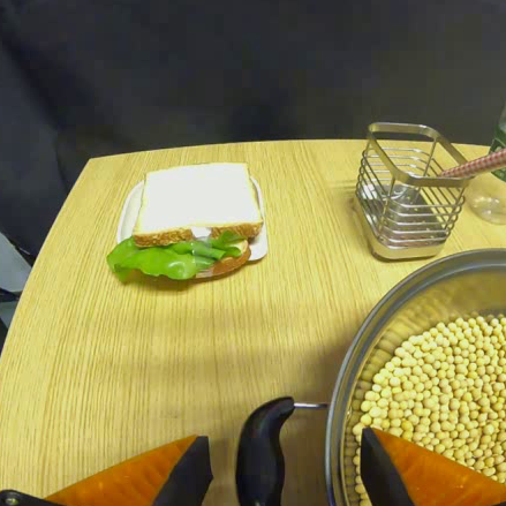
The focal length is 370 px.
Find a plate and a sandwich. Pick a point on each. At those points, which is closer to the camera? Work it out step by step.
Plate: at (261, 249), depth ≈ 28.2 cm
Sandwich: at (199, 218), depth ≈ 24.9 cm
Comparison: 24.9 < 28.2
Closer to the camera: sandwich
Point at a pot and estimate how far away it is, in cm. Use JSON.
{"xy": [496, 281], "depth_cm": 21.6}
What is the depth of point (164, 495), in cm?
9.2
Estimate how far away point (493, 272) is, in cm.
21.1
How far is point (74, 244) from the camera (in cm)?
29.5
